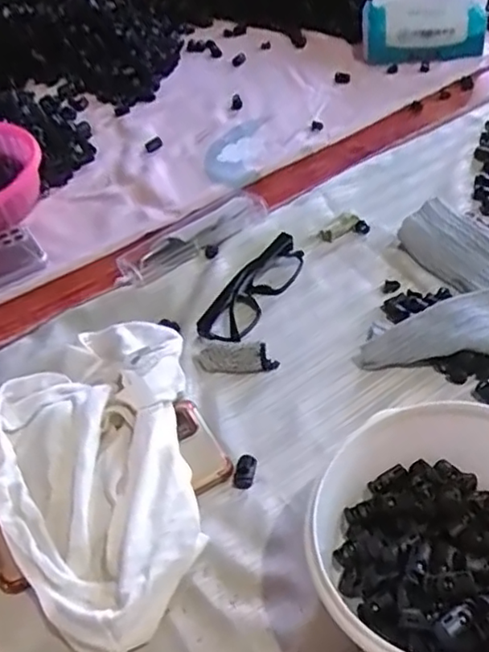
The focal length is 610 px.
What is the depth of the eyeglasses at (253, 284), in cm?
56.3
